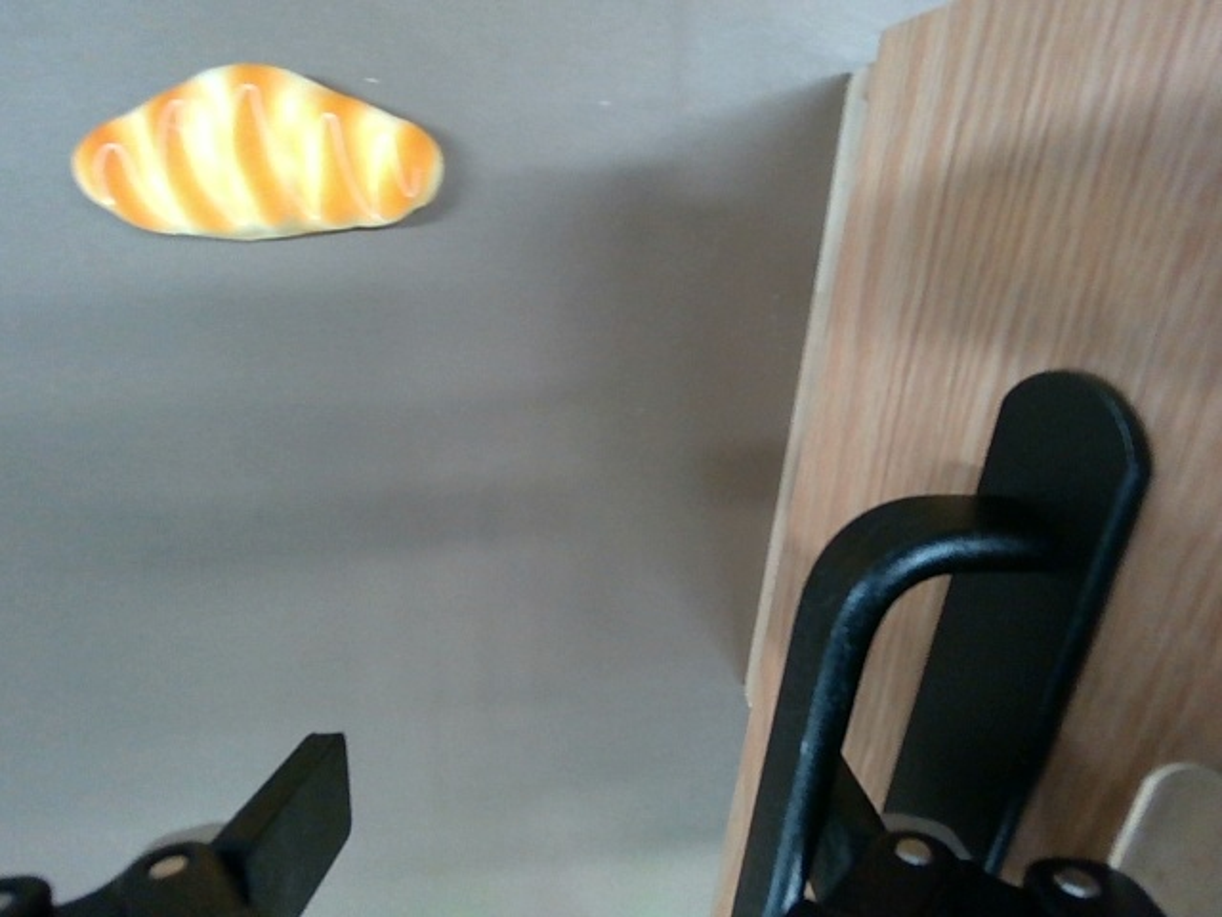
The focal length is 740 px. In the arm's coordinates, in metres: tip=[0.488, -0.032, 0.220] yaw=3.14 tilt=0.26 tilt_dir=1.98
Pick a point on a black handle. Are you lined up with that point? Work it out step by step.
Black handle: pixel (860, 650)
Going straight down, the gripper lands at: (540, 401)
Offset right in the picture ≈ 0.049 m
Offset up in the picture ≈ 0.037 m (as if seen from straight overhead; perspective puts the point's pixel below the landing spot)
Picture right, in the arm's axes = (cos(yaw), sin(yaw)) = (cos(3.14), sin(3.14)) = (-1.000, 0.002)
Picture up, in the arm's axes = (-sin(yaw), cos(yaw)) = (-0.002, -1.000)
Move = offset right × picture right + offset up × picture up = 0.049 × (-1.000, 0.002) + 0.037 × (-0.002, -1.000) = (-0.049, -0.037) m
Target = tip + move = (0.488, -0.032) + (-0.049, -0.037) = (0.439, -0.069) m
Distance to move = √((-0.049)² + (-0.037)²) = 0.061 m
Lined up (within 0.02 m)? 0.061 ≥ 0.02, so no
